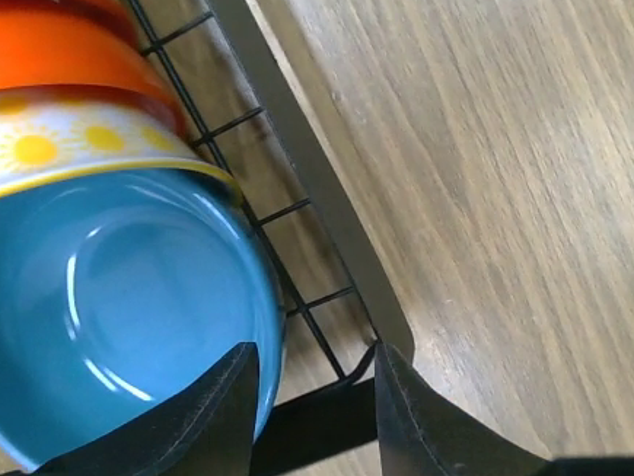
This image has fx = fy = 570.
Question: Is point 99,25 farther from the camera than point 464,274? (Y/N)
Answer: N

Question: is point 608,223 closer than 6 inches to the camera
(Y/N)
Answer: N

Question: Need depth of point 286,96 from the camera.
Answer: 8.8 inches

